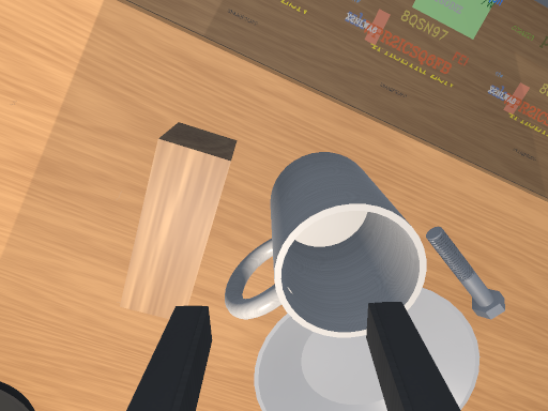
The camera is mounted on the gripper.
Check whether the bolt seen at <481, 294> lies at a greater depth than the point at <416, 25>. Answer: no
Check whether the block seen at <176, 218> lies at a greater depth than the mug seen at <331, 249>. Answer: no
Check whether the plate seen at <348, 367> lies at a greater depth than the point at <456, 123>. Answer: no
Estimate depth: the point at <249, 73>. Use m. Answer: Its depth is about 0.231 m.
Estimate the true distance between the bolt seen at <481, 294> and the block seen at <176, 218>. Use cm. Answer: Best guess: 20.6 cm.
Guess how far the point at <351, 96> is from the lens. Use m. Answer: 0.948 m or so.
